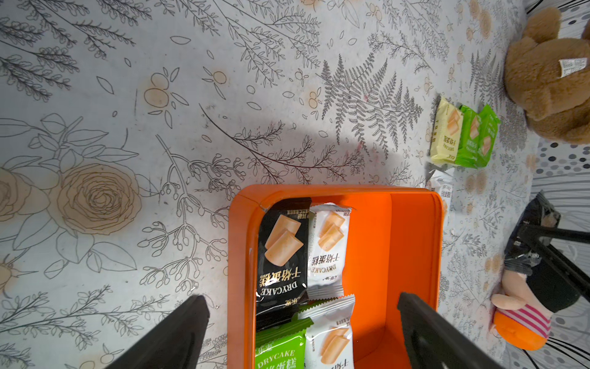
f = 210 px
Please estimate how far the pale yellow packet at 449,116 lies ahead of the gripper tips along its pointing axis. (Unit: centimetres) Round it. 22 centimetres ahead.
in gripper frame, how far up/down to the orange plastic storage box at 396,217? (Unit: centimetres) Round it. It's 5 centimetres down in the gripper's frame.
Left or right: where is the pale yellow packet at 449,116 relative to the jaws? Going by the photo, right.
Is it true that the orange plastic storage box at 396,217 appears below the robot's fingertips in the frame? No.
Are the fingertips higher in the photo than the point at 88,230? No.
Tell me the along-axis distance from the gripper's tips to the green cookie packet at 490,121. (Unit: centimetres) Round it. About 28 centimetres.
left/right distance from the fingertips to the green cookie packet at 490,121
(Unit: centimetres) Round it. About 32 centimetres to the right.
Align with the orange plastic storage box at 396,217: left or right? Confirmed: right.
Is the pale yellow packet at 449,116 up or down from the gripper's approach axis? Move up.
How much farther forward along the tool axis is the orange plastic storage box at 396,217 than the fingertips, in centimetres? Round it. 14 centimetres or so.
